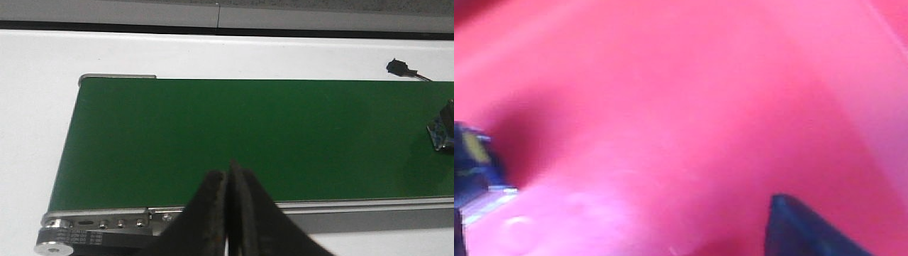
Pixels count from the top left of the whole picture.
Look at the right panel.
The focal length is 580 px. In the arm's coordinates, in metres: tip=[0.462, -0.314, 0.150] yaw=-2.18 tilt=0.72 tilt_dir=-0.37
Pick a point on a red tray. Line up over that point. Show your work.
Red tray: at (709, 31)
Where the gripper would land: (653, 255)
Error right in the image: about 0.019 m
Error up in the image: about 0.092 m
Image right, in the arm's axes = (cos(yaw), sin(yaw)) = (cos(-2.18), sin(-2.18)) = (-0.572, -0.820)
Image up, in the arm's axes = (-sin(yaw), cos(yaw)) = (0.820, -0.572)
Move = error right * image right + error up * image up = 0.019 * (-0.572, -0.820) + 0.092 * (0.820, -0.572) = (0.065, -0.068) m
Target = tip + move = (0.462, -0.314) + (0.065, -0.068) = (0.527, -0.382) m
Length of the move = sqrt(0.065^2 + (-0.068)^2) = 0.094 m
Lined up before the move (within 0.02 m)? 0.094 >= 0.02, so no
